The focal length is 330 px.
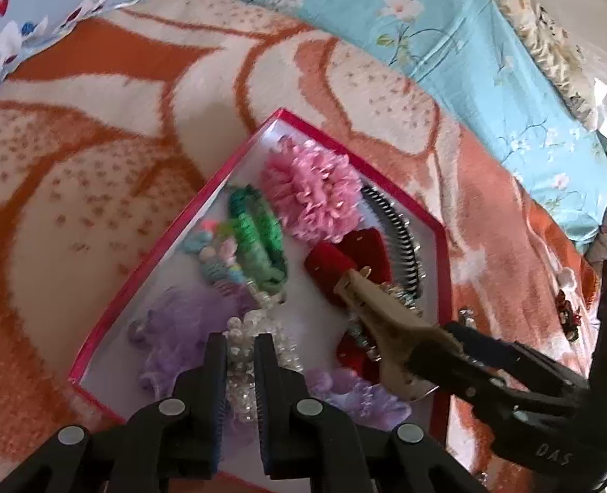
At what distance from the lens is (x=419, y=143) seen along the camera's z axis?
460 mm

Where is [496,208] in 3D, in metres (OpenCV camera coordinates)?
(0.349, -0.069, 0.515)

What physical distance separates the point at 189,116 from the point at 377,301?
215 mm

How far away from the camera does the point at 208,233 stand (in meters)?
0.191

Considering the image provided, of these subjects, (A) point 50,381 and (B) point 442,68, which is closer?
(A) point 50,381

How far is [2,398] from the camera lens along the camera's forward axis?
8.4 centimetres

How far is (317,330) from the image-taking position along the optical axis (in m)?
0.201

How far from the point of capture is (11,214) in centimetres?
13.3

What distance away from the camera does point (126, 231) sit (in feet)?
0.555

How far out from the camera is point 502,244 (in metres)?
0.464

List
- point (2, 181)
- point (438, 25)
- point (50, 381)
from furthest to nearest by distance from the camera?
point (438, 25), point (2, 181), point (50, 381)

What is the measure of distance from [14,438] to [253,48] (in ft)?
1.432

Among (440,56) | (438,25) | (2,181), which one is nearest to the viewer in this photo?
(2,181)

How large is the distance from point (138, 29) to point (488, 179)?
591mm

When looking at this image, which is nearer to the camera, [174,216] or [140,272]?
[140,272]

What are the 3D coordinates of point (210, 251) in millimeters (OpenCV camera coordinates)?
(-53, 3, 183)

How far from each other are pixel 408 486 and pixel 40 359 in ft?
0.492

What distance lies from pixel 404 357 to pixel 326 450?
116 mm

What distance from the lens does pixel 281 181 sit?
0.751 feet

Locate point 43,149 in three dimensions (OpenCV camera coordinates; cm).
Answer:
(-17.1, -6.9, 16.4)

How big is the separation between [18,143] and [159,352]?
7.12 inches

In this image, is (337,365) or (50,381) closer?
(50,381)

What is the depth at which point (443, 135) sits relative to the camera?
0.480 m
